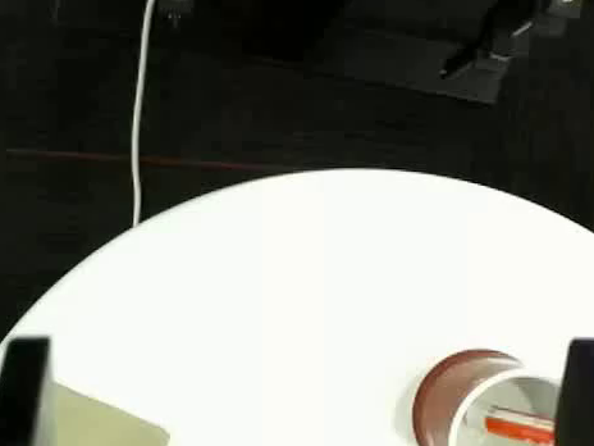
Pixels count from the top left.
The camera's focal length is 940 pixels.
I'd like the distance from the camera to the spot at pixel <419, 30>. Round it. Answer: About 1.4 m.
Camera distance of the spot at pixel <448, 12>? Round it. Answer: About 1.4 m.
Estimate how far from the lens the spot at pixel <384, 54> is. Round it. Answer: About 1.4 m.
